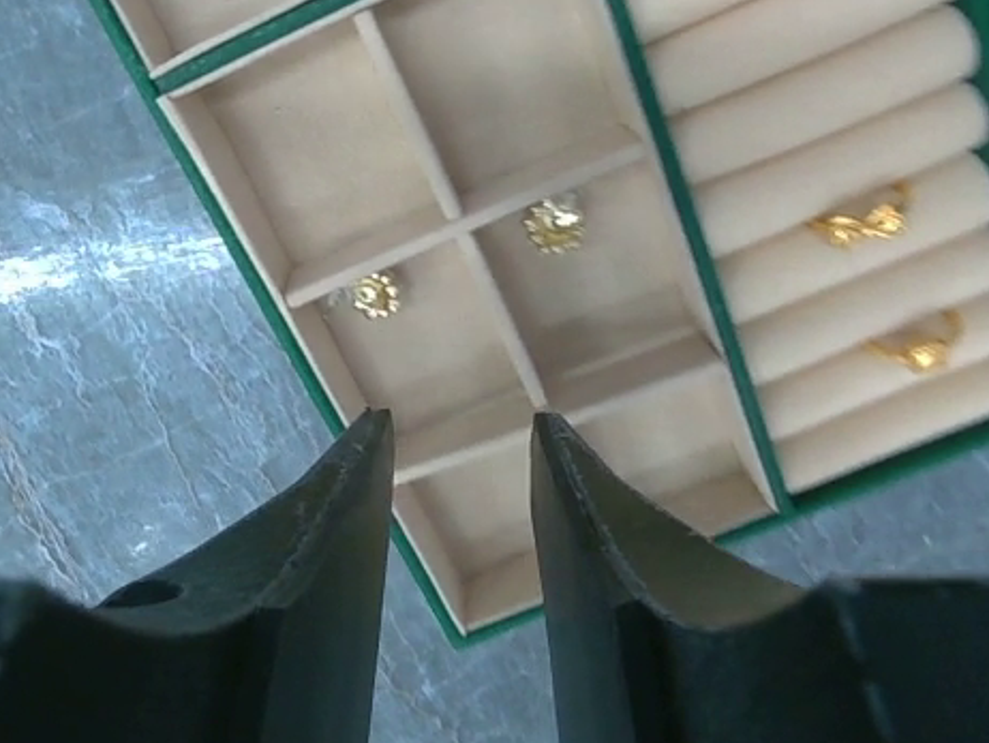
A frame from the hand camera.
Q: Is the gold stud located at (553, 225) sitting left or right of the fingertips? Answer in a sentence.
A: That's right.
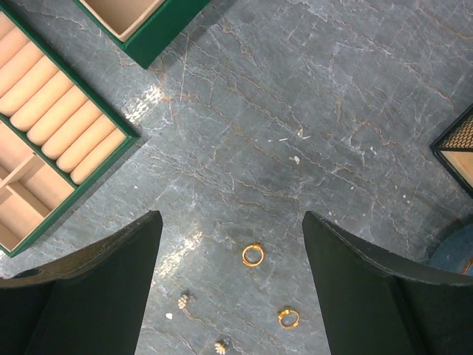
Q: Is the green box located at (130, 134) sitting left or right of the fingertips? Answer in a sentence.
A: That's left.
